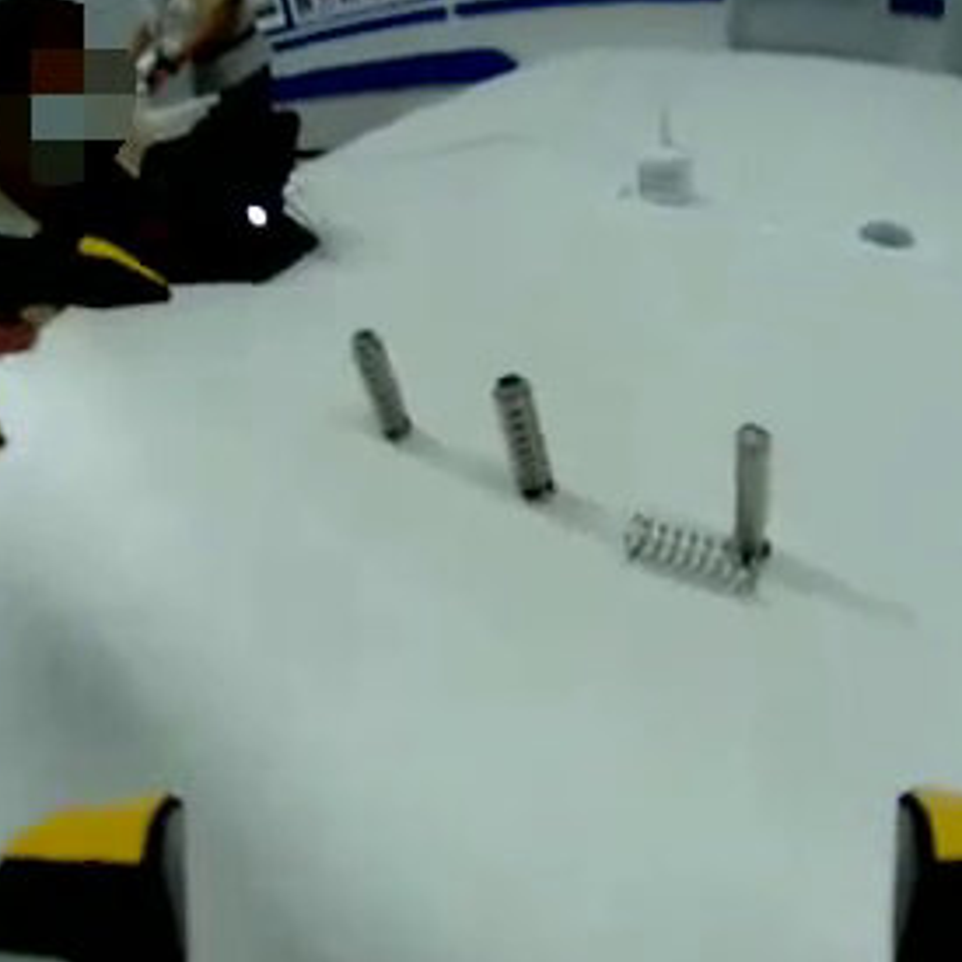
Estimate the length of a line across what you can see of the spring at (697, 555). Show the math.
True span ≈ 5.3 cm
Endpoints: (627, 532), (756, 575)
Span in the image = sqrt((756 - 627)^2 + (575 - 532)^2) = 136 px
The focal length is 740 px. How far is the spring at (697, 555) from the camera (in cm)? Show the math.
Distance from the camera = focal length * true span / span in the image = 740 * 5.3 / 136 = 28.8 cm
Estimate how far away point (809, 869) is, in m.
0.174
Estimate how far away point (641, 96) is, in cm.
79.7
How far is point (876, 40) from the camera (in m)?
1.475
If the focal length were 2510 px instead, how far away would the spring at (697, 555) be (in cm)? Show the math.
Distance from the camera = focal length * true span / span in the image = 2510 * 5.3 / 136 = 97.8 cm
